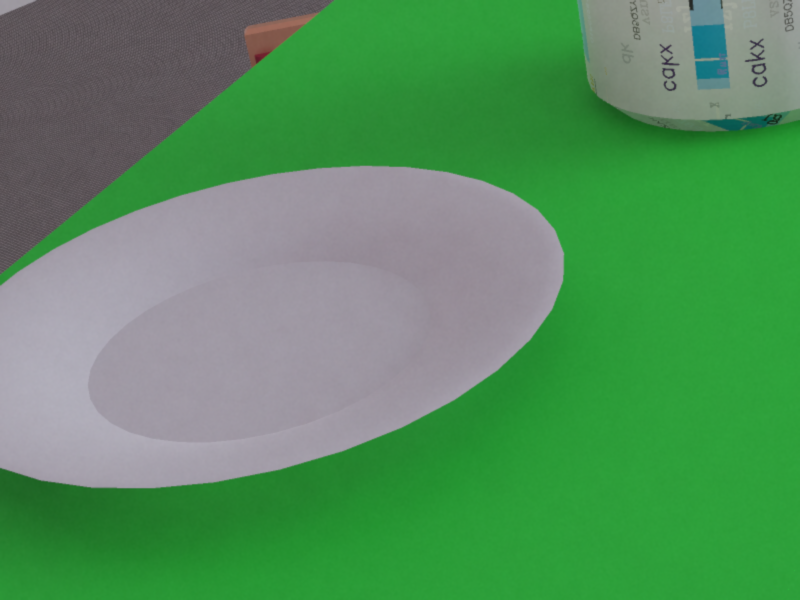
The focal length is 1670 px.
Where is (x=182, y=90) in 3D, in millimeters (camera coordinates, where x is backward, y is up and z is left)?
(-4361, 547, 567)

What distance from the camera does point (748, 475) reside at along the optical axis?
308 mm

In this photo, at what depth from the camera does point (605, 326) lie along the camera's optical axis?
366 millimetres

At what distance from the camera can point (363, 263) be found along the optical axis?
40.5cm

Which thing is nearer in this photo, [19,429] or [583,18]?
[19,429]

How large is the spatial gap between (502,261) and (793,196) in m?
0.080

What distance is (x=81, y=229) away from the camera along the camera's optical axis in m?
0.465

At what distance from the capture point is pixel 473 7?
573 millimetres

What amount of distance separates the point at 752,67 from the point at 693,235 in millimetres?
59

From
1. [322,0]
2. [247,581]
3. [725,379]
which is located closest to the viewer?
[247,581]

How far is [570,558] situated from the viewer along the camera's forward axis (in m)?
0.296

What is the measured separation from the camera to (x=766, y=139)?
436 mm

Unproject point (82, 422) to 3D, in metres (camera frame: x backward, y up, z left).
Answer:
(-0.354, -0.026, 0.067)

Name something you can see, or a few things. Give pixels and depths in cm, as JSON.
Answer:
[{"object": "plate", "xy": [265, 324], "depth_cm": 38.6}]

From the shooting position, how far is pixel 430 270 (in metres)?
0.390

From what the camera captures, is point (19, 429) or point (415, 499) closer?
point (415, 499)

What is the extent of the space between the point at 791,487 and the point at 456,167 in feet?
0.582
